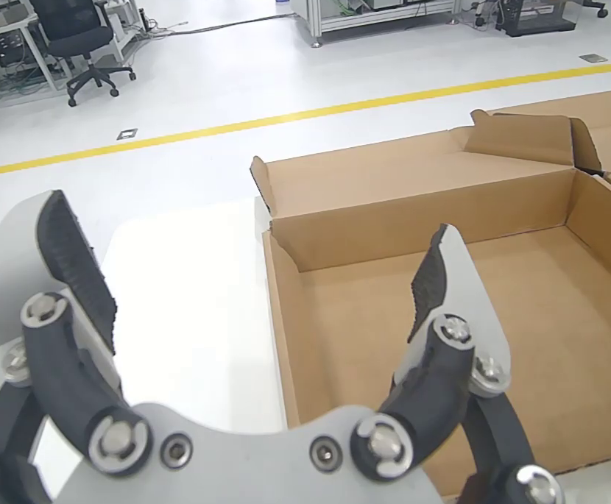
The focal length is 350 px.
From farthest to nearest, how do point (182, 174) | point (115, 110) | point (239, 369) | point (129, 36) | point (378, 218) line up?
point (129, 36)
point (115, 110)
point (182, 174)
point (378, 218)
point (239, 369)

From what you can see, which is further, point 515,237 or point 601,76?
point 601,76

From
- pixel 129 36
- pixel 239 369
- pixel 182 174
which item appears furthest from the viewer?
pixel 129 36

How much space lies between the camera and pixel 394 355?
317 mm

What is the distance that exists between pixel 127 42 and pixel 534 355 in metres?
3.915

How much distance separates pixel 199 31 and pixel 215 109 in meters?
1.925

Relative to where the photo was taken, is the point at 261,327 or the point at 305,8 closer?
the point at 261,327

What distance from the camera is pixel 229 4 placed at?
3.772 meters

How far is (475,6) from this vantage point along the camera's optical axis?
2.779 meters

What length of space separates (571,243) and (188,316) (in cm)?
39.8

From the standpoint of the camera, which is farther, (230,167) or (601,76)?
(601,76)

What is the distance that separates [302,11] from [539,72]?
176.9cm

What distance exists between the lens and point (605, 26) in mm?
2511

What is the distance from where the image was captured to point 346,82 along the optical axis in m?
2.229

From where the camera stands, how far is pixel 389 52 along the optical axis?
2.471 m

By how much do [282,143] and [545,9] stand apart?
7.596ft

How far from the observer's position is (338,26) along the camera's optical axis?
2.658m

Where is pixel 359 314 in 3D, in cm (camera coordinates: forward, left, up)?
(34.5, -4.9, -5.7)

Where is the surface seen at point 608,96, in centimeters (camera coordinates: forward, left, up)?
(57.1, -48.2, 24.5)

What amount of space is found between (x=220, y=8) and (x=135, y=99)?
2208mm

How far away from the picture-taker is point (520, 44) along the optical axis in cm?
240.2

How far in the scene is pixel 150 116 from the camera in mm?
2191

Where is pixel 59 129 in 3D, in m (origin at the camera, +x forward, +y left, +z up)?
(2.214, 1.769, 0.869)
